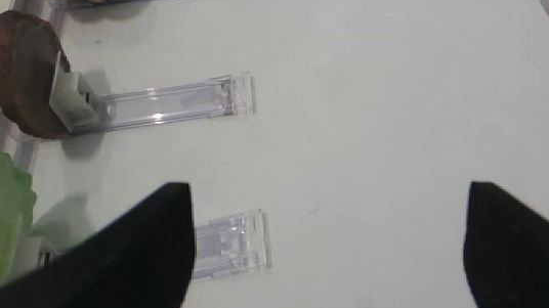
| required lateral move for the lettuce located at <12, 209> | Left. |
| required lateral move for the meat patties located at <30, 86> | Left. |
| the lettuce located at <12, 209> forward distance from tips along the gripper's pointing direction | 13 cm. |
